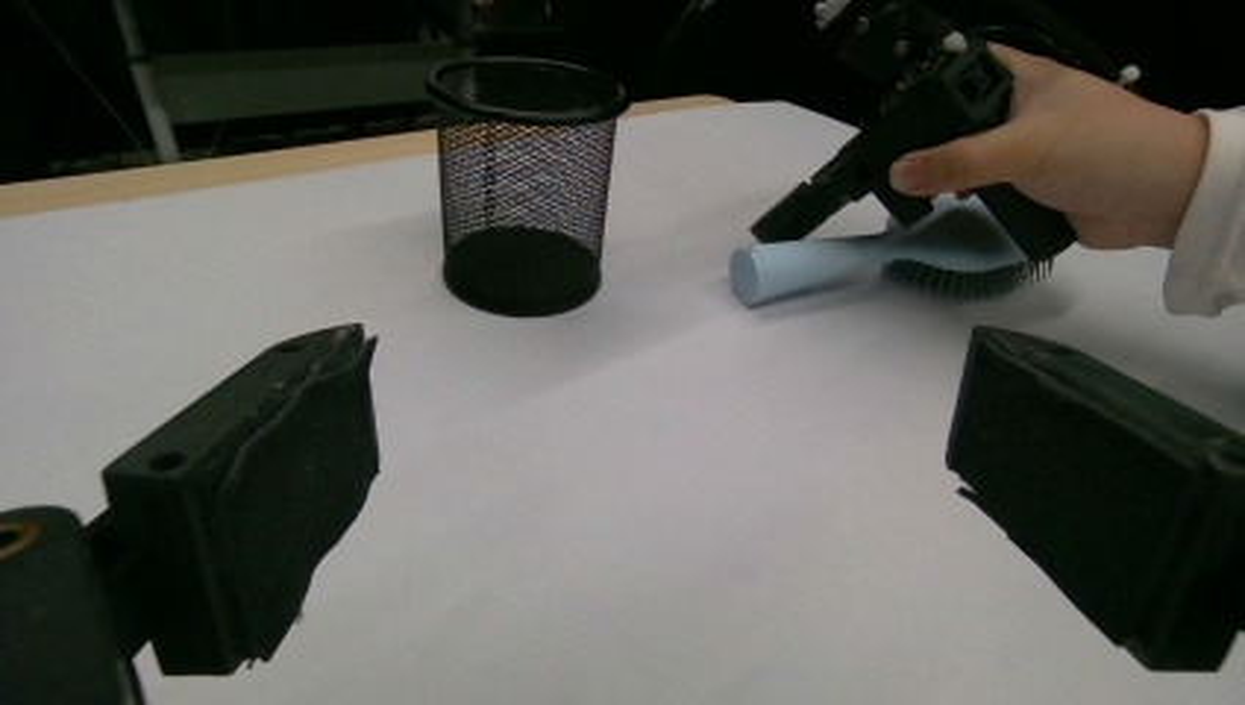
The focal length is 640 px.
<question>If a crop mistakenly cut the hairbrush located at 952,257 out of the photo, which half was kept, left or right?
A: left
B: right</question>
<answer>A: left</answer>
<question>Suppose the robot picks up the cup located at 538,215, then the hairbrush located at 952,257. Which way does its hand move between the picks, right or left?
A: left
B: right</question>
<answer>B: right</answer>
